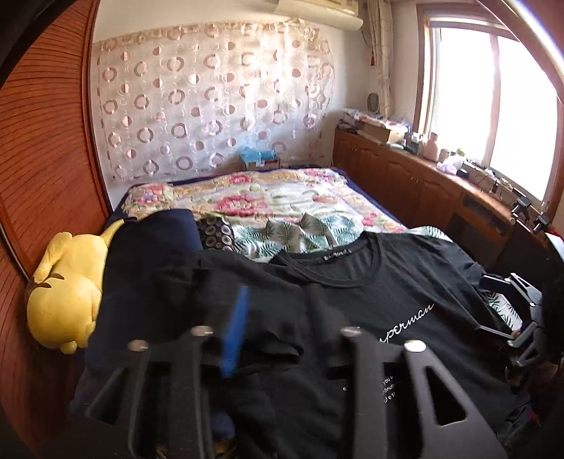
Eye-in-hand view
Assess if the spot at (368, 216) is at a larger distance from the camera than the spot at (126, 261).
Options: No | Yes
Yes

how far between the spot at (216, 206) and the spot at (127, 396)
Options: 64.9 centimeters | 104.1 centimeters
104.1 centimeters

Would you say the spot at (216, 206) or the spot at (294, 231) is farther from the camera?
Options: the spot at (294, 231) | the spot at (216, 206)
the spot at (216, 206)

